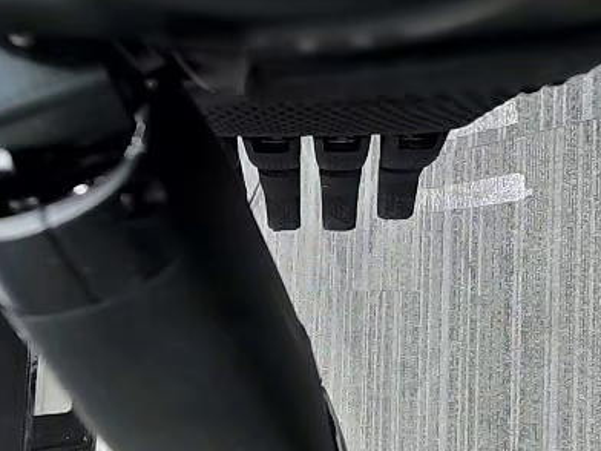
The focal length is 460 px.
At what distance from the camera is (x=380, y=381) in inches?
32.09

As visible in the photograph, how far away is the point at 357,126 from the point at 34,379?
1184mm

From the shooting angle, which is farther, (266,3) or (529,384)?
(529,384)

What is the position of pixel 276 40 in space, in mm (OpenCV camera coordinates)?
(-3, -19, 51)

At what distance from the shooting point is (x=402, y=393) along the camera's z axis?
778 mm

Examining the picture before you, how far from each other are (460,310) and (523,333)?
104 millimetres

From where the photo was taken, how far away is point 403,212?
0.176 metres

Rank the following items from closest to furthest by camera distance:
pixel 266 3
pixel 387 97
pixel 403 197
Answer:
pixel 266 3, pixel 387 97, pixel 403 197

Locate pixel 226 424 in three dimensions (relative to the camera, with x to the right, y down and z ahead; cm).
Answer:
(-1.0, 2.6, 5.9)

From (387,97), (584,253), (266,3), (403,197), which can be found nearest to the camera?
(266,3)

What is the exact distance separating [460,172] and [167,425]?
764mm

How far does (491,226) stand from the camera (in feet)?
2.309

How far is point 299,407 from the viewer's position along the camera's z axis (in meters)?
0.065

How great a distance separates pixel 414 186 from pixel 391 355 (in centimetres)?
71.3

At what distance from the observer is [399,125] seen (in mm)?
86

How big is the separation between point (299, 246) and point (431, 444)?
0.513m

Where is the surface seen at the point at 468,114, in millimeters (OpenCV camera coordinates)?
(28, -18, 77)

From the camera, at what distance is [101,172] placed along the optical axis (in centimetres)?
5.2

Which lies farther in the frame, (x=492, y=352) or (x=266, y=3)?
(x=492, y=352)

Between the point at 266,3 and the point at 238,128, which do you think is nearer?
the point at 266,3

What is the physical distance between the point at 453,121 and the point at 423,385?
746 millimetres

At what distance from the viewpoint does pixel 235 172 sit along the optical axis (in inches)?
2.45

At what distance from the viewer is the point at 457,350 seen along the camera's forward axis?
2.327ft
